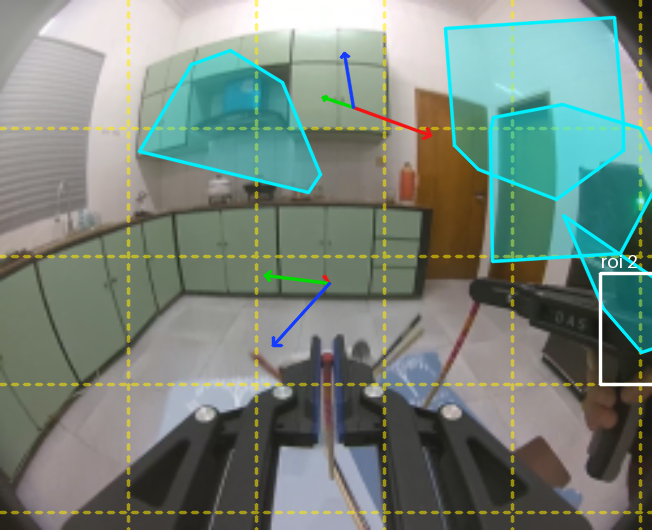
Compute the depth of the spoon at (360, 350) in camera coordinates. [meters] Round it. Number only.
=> 0.4
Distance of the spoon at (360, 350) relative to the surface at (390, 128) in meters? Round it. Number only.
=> 2.3
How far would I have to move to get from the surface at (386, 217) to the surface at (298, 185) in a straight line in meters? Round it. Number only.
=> 0.9
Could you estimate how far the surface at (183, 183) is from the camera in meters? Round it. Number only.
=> 2.2
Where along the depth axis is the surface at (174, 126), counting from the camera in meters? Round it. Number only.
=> 1.6
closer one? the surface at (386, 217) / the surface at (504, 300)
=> surface at (504, 300)
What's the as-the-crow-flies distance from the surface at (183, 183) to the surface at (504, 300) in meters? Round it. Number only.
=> 2.8
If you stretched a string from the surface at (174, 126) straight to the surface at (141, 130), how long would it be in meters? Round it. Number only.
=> 0.4
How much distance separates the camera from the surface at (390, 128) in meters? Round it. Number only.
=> 2.0
